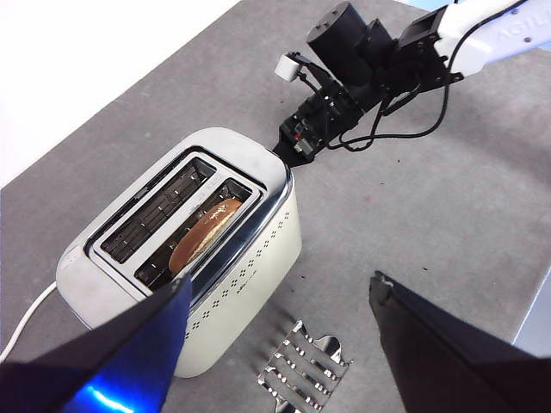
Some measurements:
If the bread at pixel (x=198, y=238) were spun around to face directly toward the toaster at pixel (x=114, y=266), which side of the picture would it be facing, left or right?
A: left B: right
Answer:
A
Packing a shelf left to right in the order shown in the photo, does the bread at pixel (x=198, y=238) go in before or after the toaster at pixel (x=114, y=266)?
A: after B: before
Answer:
A
